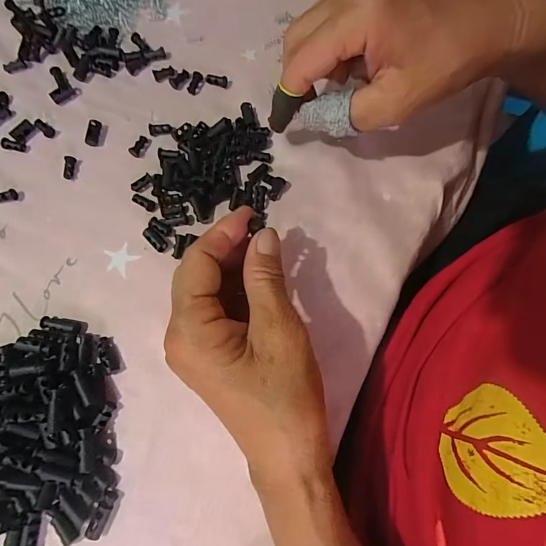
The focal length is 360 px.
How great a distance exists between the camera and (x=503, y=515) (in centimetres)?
13.2

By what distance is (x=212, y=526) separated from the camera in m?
0.207

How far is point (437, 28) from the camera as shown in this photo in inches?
7.57

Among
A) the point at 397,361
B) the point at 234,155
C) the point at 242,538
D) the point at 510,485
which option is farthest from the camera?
the point at 234,155

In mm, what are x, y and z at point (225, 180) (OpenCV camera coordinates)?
(-35, -68, 264)

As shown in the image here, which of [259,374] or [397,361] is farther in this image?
[397,361]

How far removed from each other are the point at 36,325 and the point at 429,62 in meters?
0.292

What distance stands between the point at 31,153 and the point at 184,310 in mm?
212

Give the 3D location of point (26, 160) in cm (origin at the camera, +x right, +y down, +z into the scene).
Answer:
(-18.9, -8.6, 27.4)

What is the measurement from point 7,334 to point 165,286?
0.369 feet

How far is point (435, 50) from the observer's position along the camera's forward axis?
0.641 ft

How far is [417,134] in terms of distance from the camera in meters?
0.280

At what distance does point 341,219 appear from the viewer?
0.841 feet

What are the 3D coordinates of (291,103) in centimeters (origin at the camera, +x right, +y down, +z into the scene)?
(1.2, -11.0, 23.8)

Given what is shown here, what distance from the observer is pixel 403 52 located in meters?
0.196

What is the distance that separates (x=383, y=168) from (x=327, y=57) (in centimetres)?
9.0

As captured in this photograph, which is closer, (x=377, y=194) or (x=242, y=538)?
(x=242, y=538)

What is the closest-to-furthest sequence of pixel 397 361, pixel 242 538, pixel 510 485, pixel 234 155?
pixel 510 485 → pixel 242 538 → pixel 397 361 → pixel 234 155

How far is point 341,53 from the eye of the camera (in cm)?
20.0

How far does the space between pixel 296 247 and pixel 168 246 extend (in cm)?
9.1

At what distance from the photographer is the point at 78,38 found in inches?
11.61

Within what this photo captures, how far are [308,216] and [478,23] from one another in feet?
0.455

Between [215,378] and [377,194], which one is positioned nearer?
[215,378]
